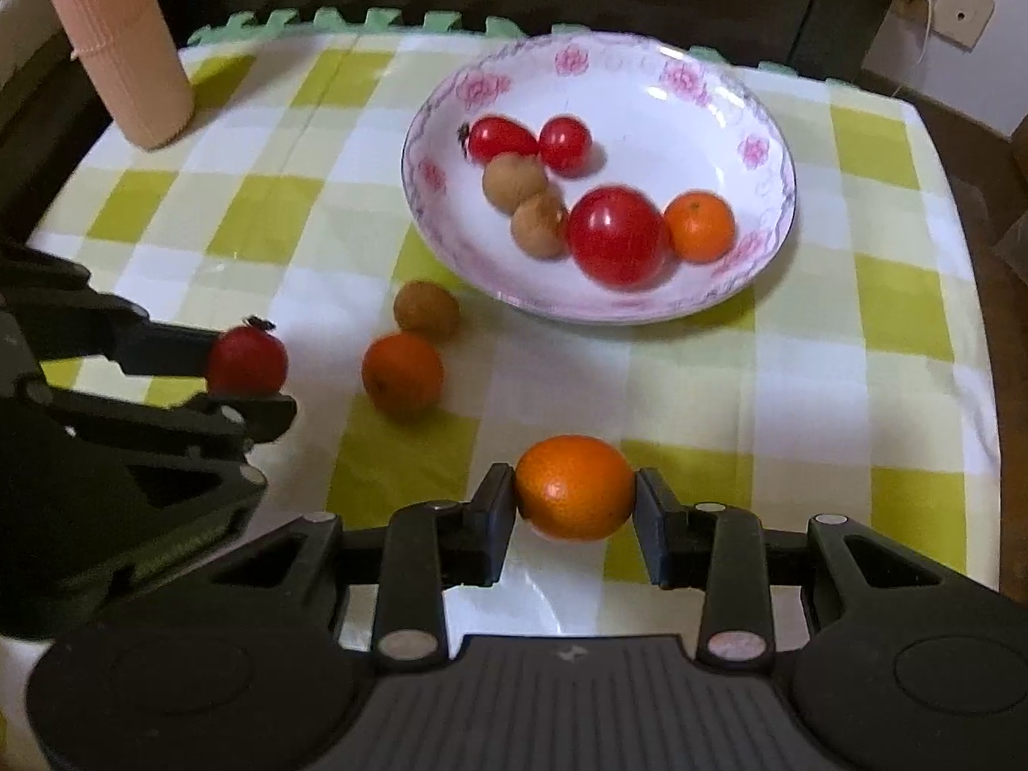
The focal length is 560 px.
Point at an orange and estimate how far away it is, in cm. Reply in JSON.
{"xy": [574, 487], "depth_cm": 13.4}
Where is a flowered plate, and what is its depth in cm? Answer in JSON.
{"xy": [716, 83], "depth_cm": 27.2}
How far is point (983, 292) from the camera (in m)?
0.634
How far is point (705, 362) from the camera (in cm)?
24.1
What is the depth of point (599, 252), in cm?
22.0
